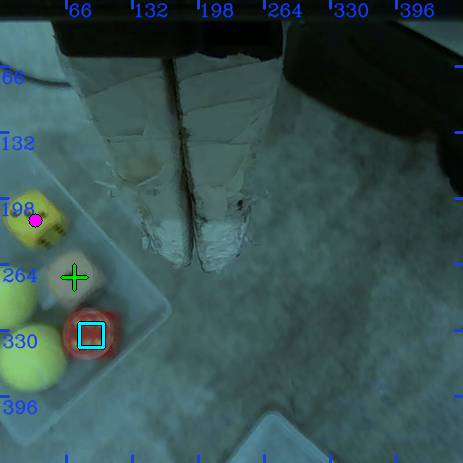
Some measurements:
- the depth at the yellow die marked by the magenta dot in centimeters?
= 42.6
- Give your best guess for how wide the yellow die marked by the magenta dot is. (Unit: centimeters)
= 6.5
